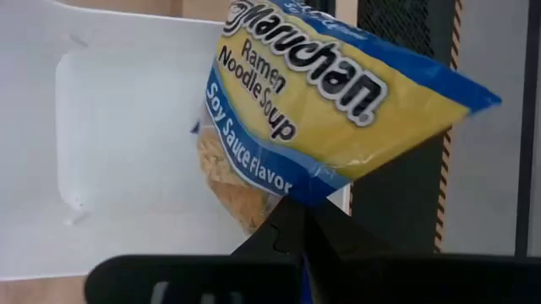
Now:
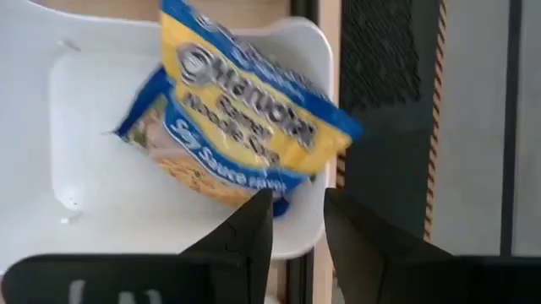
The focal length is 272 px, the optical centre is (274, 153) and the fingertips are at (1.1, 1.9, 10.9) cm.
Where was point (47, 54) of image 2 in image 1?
[53, 50]
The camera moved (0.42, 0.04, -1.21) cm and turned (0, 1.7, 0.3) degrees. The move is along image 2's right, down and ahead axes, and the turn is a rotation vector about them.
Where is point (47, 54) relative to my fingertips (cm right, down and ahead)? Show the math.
Same point in image 1: (53, 50)
Lens distortion: small
Corrected for the turn = (53, 50) rotated by (0, -1.7, -0.3) degrees = (39, 49)
Disparity in x = 39 - 47 = -8 px, too small to triangulate
Estimated depth: about 19.8 cm
Right of the camera: about -16.8 cm
Down from the camera: about -7.3 cm
From the fingertips = (right, down, depth) - fingertips = (-16.8, -7.3, 19.8) - (1.1, 1.9, 10.9) = (-17.9, -9.2, 8.9) cm
Would the fingertips close on that exact spot? no
